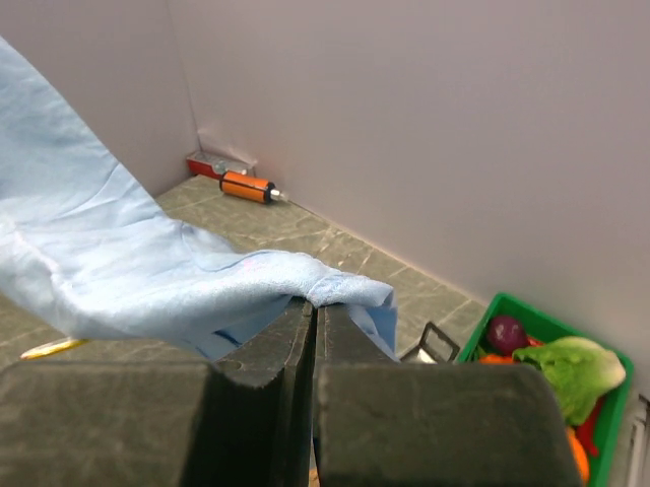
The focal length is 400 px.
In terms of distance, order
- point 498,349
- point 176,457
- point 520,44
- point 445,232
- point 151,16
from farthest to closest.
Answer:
point 151,16
point 445,232
point 498,349
point 520,44
point 176,457

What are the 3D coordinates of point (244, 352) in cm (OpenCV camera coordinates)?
(-1.8, 2.3, 8.4)

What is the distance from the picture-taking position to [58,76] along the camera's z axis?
75.8 centimetres

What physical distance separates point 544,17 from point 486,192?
269 millimetres

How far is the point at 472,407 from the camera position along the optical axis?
1.23 inches

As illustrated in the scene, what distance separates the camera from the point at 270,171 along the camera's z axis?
3.365 ft

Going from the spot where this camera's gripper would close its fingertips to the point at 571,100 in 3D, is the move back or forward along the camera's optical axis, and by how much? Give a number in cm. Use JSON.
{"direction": "forward", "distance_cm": 37.0}

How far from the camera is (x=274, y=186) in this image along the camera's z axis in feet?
3.322

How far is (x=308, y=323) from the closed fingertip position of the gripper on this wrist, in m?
0.047

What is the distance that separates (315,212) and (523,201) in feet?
1.647

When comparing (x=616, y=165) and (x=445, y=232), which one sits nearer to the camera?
(x=616, y=165)

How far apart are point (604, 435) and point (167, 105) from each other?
1093 millimetres

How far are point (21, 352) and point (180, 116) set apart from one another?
24.86 inches

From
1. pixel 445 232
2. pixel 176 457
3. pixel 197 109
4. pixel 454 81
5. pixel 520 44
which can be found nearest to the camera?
pixel 176 457

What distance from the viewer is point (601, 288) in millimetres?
642

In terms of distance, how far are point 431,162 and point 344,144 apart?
0.628ft

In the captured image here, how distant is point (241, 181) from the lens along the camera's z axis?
1006 mm

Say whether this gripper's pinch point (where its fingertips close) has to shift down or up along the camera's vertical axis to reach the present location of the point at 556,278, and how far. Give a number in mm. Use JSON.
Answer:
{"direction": "down", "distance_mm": 46}

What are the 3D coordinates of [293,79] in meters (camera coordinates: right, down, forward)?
(-0.079, -0.324, 0.798)

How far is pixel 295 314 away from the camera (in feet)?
0.359

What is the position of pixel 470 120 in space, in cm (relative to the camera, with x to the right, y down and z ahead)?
(21.6, -18.9, 61.9)

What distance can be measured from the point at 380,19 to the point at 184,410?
0.694 m

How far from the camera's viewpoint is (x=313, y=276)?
134 mm

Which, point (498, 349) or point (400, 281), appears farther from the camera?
point (400, 281)

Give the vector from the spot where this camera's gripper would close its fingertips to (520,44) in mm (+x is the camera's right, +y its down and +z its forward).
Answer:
(253, -278, 372)

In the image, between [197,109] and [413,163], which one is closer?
[413,163]

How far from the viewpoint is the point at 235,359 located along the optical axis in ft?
0.259
